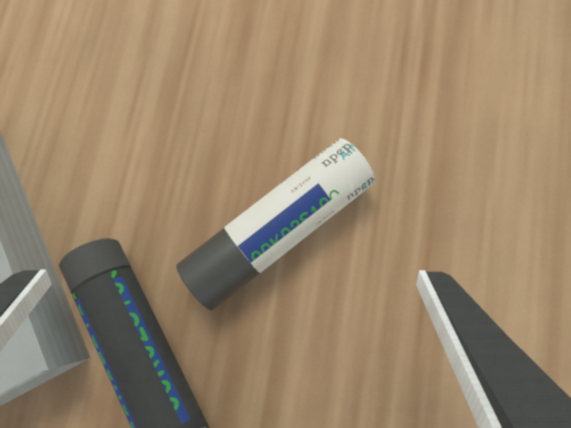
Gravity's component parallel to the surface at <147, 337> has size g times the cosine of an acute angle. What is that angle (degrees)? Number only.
38
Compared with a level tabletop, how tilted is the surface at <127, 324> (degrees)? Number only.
29
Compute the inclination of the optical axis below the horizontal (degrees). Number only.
78
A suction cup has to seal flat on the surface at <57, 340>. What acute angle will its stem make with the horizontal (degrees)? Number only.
0
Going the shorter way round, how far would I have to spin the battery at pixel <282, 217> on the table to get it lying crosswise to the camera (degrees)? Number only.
38
